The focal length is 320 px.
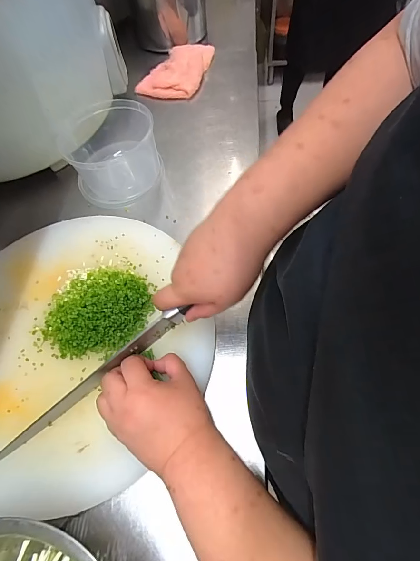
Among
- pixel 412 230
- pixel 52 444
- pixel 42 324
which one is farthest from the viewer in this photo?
pixel 42 324

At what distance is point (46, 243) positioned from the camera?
0.47 meters

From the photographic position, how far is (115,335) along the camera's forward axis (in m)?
0.38

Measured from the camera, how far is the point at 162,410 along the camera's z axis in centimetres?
29.4

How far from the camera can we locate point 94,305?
382mm

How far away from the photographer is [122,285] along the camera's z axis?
0.40m

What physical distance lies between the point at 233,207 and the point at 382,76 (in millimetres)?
163

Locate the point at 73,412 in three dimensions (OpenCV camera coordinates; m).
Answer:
(-0.151, 0.145, 0.351)

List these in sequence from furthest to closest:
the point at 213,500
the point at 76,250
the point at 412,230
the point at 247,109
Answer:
1. the point at 247,109
2. the point at 76,250
3. the point at 213,500
4. the point at 412,230

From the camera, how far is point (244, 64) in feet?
2.22

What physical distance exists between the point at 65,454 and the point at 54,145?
1.486ft

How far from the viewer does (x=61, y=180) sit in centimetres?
57.3

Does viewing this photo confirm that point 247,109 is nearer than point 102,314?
No

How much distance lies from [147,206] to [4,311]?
25.2 centimetres

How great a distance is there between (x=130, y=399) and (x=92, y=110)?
0.45 meters

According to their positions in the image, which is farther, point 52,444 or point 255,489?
point 52,444

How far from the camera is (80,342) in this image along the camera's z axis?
378 millimetres

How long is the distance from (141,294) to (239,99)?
45.1 centimetres

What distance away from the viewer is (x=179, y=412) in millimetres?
298

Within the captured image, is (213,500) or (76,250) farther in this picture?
(76,250)

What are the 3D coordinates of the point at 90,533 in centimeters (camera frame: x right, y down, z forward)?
(-12.2, 25.6, 32.5)

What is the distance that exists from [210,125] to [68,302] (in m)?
0.41

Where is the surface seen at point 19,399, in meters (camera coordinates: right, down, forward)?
(-0.221, 0.138, 0.369)
